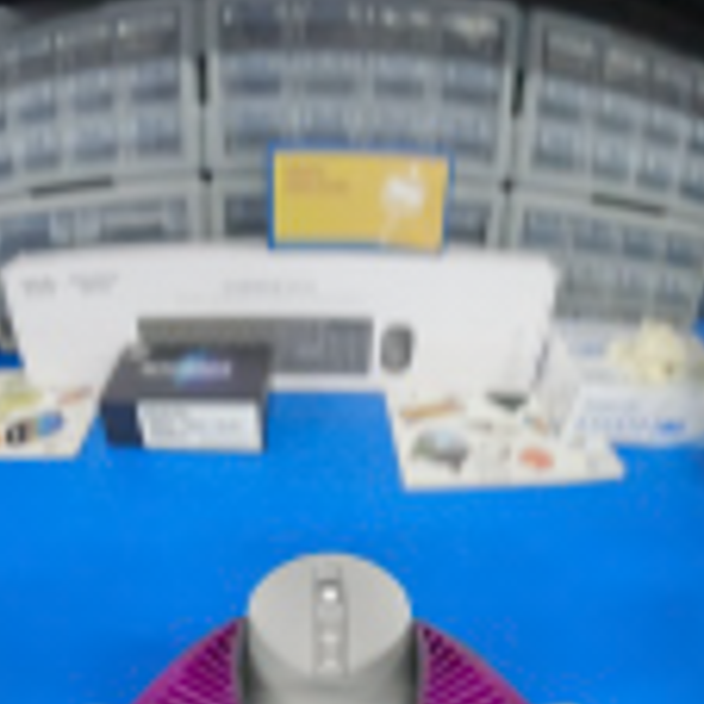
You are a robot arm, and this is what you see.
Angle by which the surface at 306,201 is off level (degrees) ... 88 degrees
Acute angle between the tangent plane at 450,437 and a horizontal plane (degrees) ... 1 degree
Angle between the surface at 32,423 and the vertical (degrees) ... 89 degrees
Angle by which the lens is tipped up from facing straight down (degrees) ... 59 degrees
